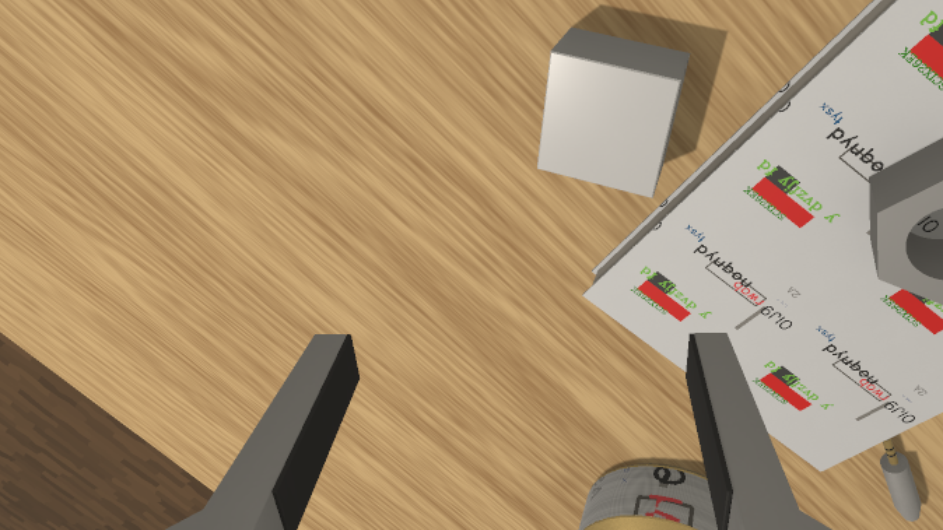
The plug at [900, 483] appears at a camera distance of 26.2 cm.
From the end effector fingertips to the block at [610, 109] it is 10.2 cm.
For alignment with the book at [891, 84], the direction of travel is right.
